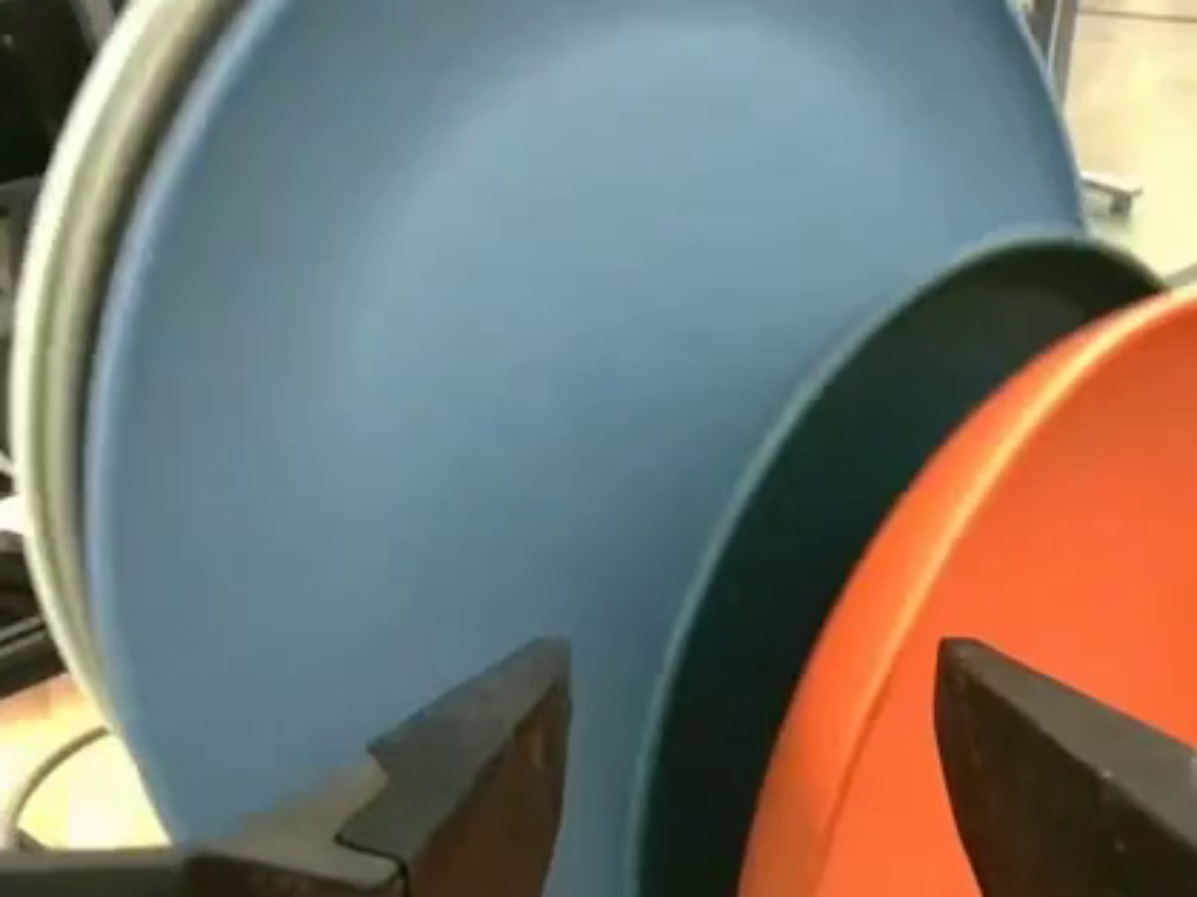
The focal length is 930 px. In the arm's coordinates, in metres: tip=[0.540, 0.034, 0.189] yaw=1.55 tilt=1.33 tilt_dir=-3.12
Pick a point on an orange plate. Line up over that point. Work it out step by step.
Orange plate: pixel (1124, 532)
Going straight down, the gripper lands at: (773, 757)
Offset right in the image ≈ 0.074 m
Offset up in the image ≈ 0.070 m
Image right, in the arm's axes = (cos(yaw), sin(yaw)) = (cos(1.55), sin(1.55)) = (0.021, 1.000)
Image up, in the arm's axes = (-sin(yaw), cos(yaw)) = (-1.000, 0.021)
Move = offset right · image right + offset up · image up = 0.074 · (0.021, 1.000) + 0.070 · (-1.000, 0.021) = (-0.068, 0.075) m
New position = tip + move = (0.540, 0.034) + (-0.068, 0.075) = (0.472, 0.109) m
Distance to move = √((-0.068)² + 0.075²) = 0.101 m
Lined up before the move (within 0.02 m)? 0.101 ≥ 0.02, so no
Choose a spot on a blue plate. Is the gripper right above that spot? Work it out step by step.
Blue plate: pixel (532, 215)
Going straight down, the gripper lands at: (773, 757)
Offset right in the image ≈ -0.031 m
Offset up in the image ≈ 0.089 m
Image right, in the arm's axes = (cos(yaw), sin(yaw)) = (cos(1.55), sin(1.55)) = (0.021, 1.000)
Image up, in the arm's axes = (-sin(yaw), cos(yaw)) = (-1.000, 0.021)
Move = offset right · image right + offset up · image up = -0.031 · (0.021, 1.000) + 0.089 · (-1.000, 0.021) = (-0.090, -0.029) m
New position = tip + move = (0.540, 0.034) + (-0.090, -0.029) = (0.450, 0.005) m
Distance to move = √((-0.090)² + (-0.029)²) = 0.095 m
Lined up (within 0.02 m)? 0.095 ≥ 0.02, so no
